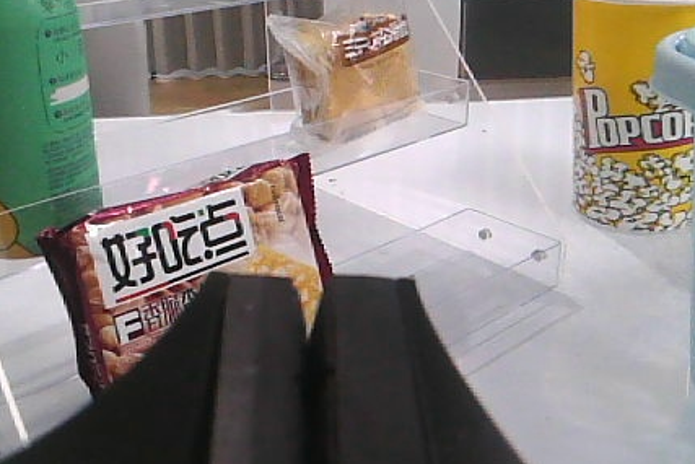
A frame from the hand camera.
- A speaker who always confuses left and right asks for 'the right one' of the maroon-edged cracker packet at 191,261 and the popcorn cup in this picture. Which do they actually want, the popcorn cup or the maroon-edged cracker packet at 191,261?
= the maroon-edged cracker packet
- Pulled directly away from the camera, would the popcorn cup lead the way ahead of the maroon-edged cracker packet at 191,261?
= yes
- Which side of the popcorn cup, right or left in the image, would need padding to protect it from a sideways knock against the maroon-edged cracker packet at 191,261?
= left
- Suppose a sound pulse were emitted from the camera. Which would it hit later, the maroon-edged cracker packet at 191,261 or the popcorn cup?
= the popcorn cup
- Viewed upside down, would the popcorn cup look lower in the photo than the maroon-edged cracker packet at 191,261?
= yes
